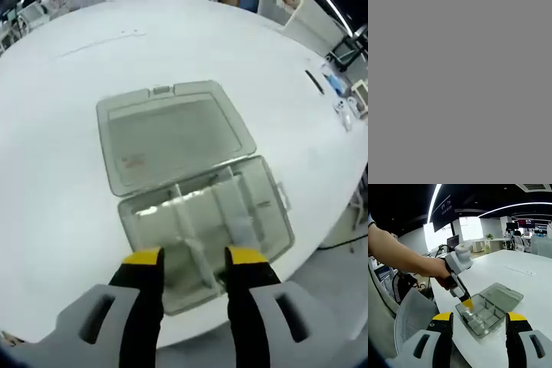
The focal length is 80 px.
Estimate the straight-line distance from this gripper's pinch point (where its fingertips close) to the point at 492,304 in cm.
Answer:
17.4

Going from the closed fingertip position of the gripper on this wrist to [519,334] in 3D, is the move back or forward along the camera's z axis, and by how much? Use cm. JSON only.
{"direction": "back", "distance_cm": 8.0}

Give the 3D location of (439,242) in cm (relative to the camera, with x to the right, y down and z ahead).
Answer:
(-110.6, -169.6, 388.5)

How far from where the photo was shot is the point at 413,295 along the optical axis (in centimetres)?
31.8

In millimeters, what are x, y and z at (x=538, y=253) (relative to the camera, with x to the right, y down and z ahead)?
(1038, -325, 671)

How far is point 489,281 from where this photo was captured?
48.2 centimetres

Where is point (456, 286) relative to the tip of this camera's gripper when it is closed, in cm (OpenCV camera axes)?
(-4.9, -2.8, 10.9)

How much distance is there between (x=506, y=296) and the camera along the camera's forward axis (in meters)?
0.299

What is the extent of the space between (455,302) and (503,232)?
20.594 ft

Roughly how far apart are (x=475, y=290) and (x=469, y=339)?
27.4cm

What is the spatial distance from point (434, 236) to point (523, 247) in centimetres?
394.1

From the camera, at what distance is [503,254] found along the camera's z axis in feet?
3.038

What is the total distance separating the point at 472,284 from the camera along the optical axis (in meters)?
0.502

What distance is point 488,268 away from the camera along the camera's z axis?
65.6 cm

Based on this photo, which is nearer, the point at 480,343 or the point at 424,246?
the point at 480,343

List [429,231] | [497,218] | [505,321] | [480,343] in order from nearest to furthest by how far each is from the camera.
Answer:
[480,343] → [505,321] → [429,231] → [497,218]

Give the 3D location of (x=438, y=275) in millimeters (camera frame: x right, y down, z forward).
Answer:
(-62, -2, 224)

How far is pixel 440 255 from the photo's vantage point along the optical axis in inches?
100.25

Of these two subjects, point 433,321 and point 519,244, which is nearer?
point 433,321

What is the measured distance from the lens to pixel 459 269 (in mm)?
217

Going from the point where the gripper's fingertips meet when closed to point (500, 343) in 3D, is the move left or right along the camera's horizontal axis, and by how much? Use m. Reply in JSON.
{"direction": "right", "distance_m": 0.071}

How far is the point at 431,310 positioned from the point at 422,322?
0.103 metres

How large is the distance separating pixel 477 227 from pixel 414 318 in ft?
18.028

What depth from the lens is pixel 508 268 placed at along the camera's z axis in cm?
55.0

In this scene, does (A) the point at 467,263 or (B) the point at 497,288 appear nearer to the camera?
(A) the point at 467,263

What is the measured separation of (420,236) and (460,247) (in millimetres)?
4445

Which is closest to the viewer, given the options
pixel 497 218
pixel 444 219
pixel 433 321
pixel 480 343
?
pixel 433 321
